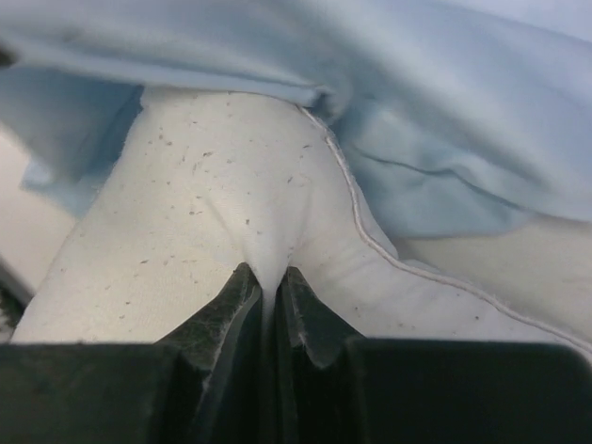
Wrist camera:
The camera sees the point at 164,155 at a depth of 17.0 centimeters.
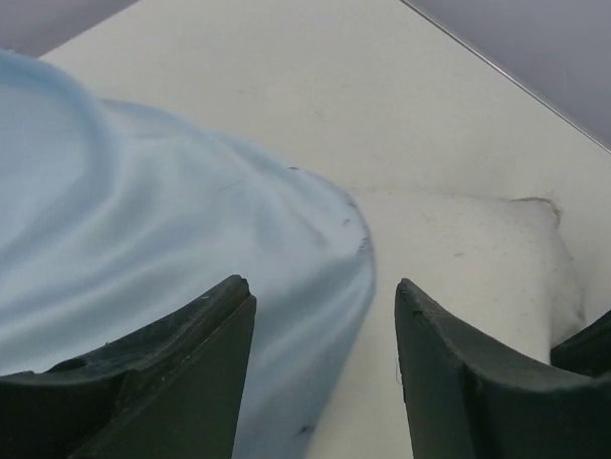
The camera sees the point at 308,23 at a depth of 54.0 centimeters.
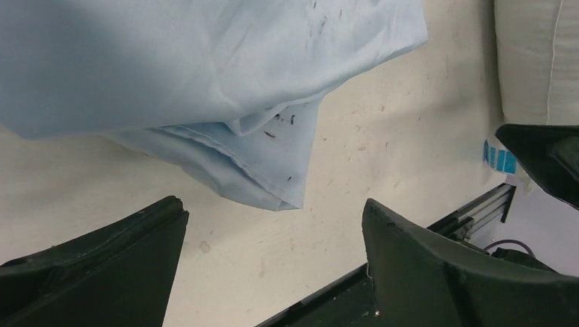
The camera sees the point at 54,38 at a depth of 10.0 centimeters.
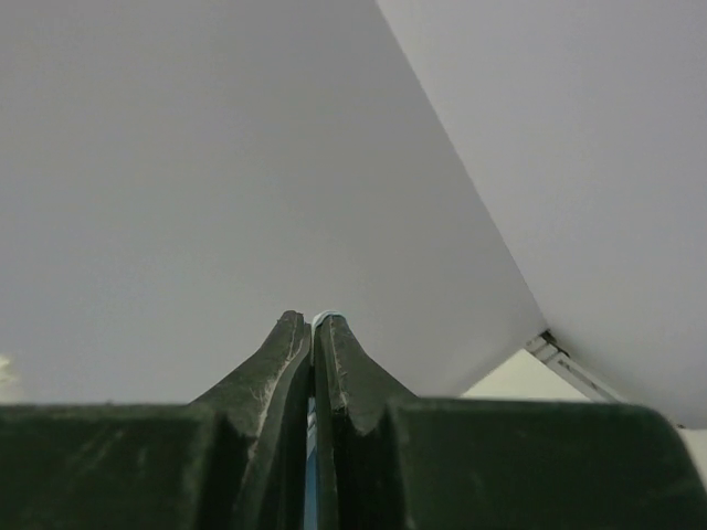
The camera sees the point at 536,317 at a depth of 88.4 centimeters.
